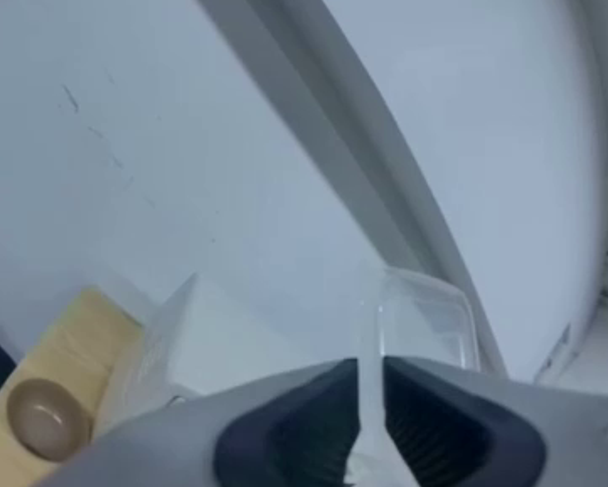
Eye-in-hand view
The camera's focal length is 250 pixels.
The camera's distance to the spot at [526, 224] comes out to 72 centimetres.
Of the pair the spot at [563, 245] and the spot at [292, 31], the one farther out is the spot at [563, 245].
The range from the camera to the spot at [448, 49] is 45 centimetres.
